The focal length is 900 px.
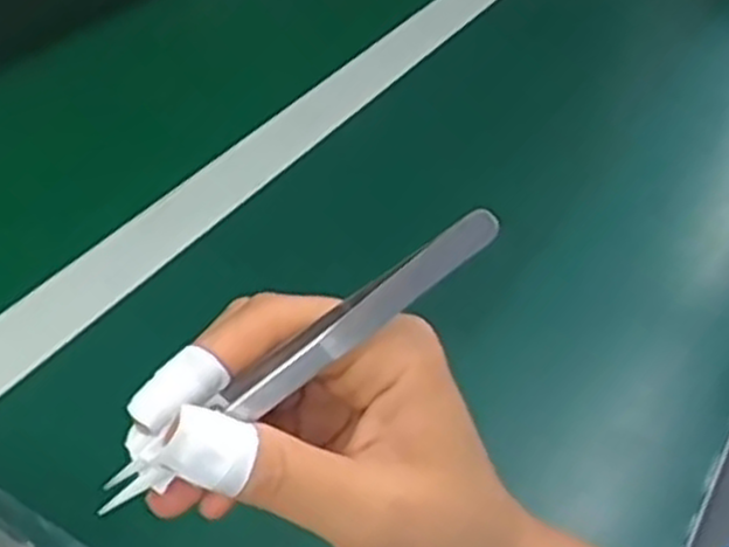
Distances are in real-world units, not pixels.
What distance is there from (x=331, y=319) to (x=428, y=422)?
3.9 centimetres

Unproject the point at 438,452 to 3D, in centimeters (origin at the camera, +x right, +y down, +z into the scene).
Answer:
(2.0, 4.9, 24.5)

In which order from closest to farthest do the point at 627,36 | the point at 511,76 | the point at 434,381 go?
the point at 434,381 < the point at 627,36 < the point at 511,76

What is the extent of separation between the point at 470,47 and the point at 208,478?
948 millimetres

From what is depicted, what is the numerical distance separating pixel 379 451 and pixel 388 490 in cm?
1.3

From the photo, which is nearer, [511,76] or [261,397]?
[261,397]

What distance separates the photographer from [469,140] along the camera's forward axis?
4.073 feet

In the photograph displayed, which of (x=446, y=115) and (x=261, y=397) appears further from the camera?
(x=446, y=115)

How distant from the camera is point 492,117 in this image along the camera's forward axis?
47.12 inches

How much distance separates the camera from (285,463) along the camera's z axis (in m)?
0.229

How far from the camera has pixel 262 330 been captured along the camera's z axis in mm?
242

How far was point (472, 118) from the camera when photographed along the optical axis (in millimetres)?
1210

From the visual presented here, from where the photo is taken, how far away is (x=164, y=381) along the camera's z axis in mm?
241

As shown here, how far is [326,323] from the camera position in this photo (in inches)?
9.67

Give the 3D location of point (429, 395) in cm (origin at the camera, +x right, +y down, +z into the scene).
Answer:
(1.8, 3.4, 24.9)

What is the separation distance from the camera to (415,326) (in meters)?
0.250

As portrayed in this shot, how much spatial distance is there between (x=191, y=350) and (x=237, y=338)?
13 mm

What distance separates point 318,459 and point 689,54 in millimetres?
888

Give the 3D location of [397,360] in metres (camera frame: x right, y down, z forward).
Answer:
(0.009, 0.024, 0.246)

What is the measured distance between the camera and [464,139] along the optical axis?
1249 mm

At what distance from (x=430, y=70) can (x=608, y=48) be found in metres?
0.230

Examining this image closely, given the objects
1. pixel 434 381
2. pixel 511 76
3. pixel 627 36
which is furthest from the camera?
pixel 511 76

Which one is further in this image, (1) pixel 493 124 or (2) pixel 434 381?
(1) pixel 493 124
